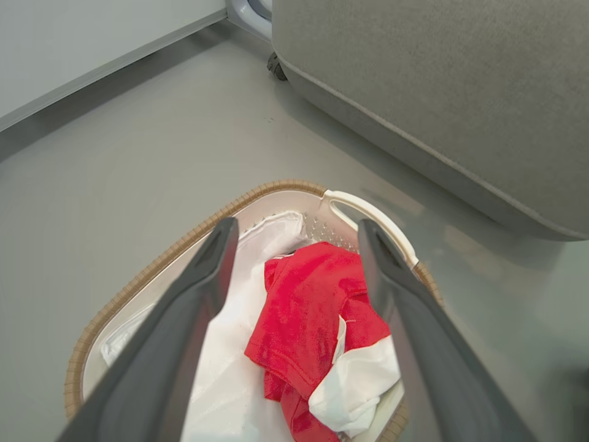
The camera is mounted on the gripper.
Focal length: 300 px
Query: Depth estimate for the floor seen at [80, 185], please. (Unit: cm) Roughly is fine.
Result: Looks like 51 centimeters.
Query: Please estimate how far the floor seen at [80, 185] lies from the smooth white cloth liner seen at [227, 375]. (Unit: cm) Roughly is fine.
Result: Close to 42 centimeters.
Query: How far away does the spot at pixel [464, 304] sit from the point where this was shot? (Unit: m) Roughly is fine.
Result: Roughly 0.45 meters from the viewpoint.
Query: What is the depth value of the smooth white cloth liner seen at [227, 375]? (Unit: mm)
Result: I'd estimate 337 millimeters.
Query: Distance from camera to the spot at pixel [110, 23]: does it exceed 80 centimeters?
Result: Nope.
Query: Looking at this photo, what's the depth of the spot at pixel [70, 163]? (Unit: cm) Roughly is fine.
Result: Looks like 53 centimeters.
